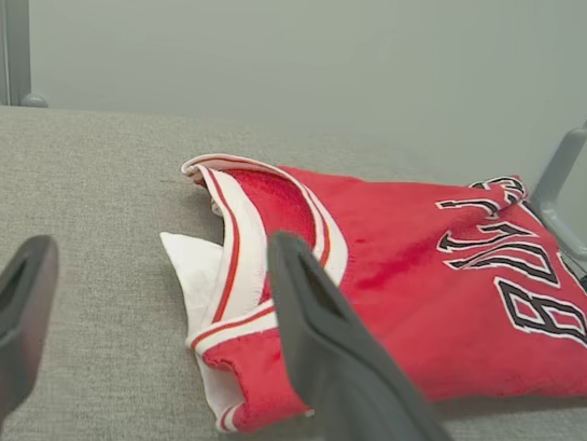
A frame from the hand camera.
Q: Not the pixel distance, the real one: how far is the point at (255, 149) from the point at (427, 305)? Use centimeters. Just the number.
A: 22
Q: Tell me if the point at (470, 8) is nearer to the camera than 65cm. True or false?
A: False
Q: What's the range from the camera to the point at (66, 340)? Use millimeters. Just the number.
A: 219
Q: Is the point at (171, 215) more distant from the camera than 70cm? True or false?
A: False
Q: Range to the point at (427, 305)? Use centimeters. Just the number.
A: 25
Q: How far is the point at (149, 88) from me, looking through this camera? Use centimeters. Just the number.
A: 77
